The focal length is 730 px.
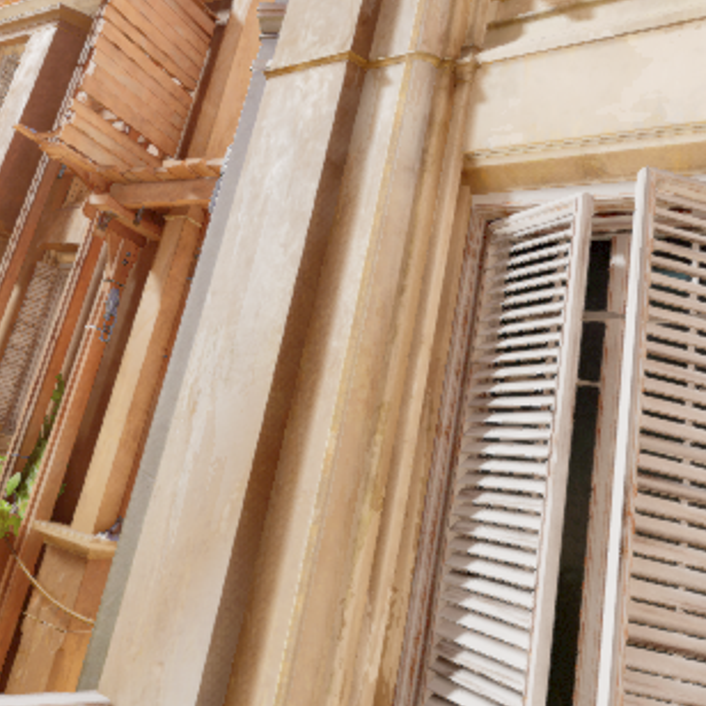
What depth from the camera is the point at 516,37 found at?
318 cm

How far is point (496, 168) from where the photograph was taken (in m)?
3.01

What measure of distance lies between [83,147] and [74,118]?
0.37 m

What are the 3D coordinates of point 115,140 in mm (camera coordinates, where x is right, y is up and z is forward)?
(-3081, 2763, 9014)

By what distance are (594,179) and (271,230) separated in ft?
4.42

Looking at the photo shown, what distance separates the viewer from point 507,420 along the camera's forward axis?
2.72 metres

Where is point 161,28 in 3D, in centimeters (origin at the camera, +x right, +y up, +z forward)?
(-266, 451, 946)

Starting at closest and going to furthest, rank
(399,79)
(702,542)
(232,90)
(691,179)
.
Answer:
(702,542)
(691,179)
(399,79)
(232,90)

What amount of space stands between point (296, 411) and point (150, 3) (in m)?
8.40

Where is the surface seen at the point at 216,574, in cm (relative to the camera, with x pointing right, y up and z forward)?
(-51, -79, 281)

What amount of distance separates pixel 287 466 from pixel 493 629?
0.90 m

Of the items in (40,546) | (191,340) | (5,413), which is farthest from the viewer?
(5,413)

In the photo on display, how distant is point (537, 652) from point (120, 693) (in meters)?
1.56

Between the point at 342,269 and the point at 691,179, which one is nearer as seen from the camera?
the point at 691,179

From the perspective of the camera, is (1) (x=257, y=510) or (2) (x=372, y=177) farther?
(2) (x=372, y=177)

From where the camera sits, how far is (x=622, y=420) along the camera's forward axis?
89.4 inches

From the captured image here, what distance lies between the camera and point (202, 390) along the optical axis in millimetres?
3126

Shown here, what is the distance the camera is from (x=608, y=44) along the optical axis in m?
2.83

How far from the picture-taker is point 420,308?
2.94m

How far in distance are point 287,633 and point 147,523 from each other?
2.55ft

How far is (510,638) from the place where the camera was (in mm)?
2482

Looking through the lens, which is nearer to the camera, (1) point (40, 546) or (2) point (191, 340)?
(2) point (191, 340)

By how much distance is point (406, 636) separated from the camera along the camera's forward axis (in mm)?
2746
